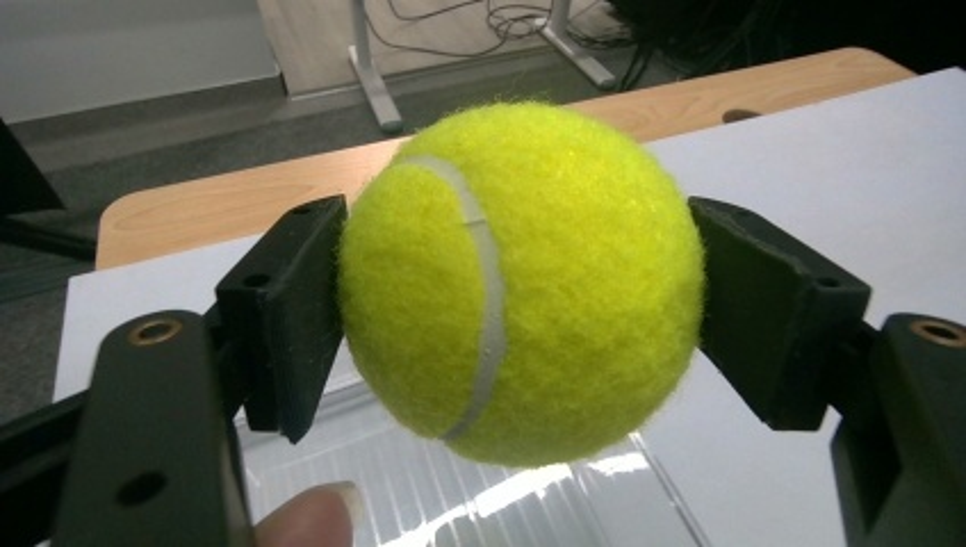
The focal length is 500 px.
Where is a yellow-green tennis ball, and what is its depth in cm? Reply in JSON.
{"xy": [520, 258], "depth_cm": 8.1}
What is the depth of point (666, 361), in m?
0.089
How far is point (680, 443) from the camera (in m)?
0.242
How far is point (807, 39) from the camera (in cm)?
137.9
